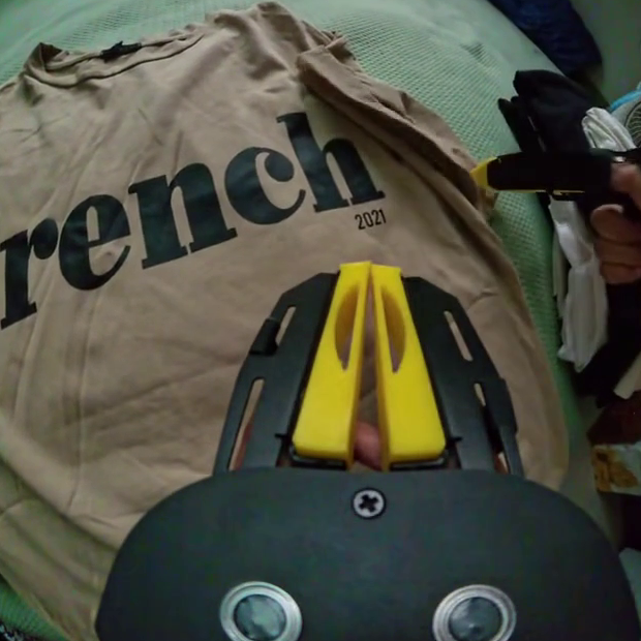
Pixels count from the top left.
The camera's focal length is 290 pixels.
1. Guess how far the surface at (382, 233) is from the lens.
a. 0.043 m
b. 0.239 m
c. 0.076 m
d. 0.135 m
b
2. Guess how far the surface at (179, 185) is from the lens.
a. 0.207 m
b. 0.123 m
a
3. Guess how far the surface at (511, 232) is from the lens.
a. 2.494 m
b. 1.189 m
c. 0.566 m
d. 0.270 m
d
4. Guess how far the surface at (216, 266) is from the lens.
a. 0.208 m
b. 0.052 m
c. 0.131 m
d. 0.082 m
a
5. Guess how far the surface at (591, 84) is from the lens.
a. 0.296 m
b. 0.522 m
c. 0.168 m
b
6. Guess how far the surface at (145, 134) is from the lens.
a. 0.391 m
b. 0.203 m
b
